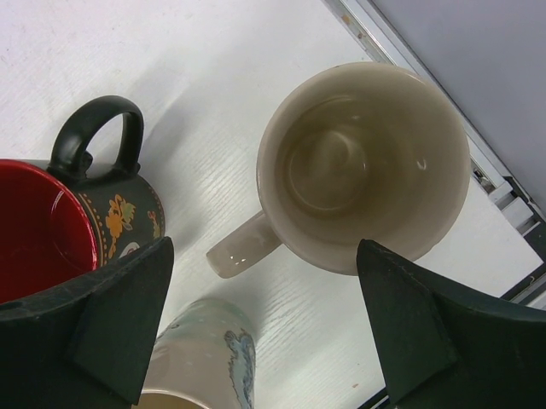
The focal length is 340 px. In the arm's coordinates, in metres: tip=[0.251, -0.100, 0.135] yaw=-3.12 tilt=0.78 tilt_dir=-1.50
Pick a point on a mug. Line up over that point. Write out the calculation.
Mug: pixel (364, 155)
Going straight down, the gripper lands at: (266, 237)
Offset right in the image ≈ 0.071 m
Offset up in the image ≈ 0.047 m
Image right, in the arm's axes = (cos(yaw), sin(yaw)) = (cos(-3.12), sin(-3.12)) = (-1.000, -0.022)
Image up, in the arm's axes = (-sin(yaw), cos(yaw)) = (0.022, -1.000)
Move = offset right × image right + offset up × image up = 0.071 × (-1.000, -0.022) + 0.047 × (0.022, -1.000) = (-0.070, -0.049) m
Target = tip + move = (0.251, -0.100) + (-0.070, -0.049) = (0.181, -0.149) m
Distance to move = √((-0.070)² + (-0.049)²) = 0.085 m
Lined up to begin with (within 0.02 m)? 0.085 ≥ 0.02, so no
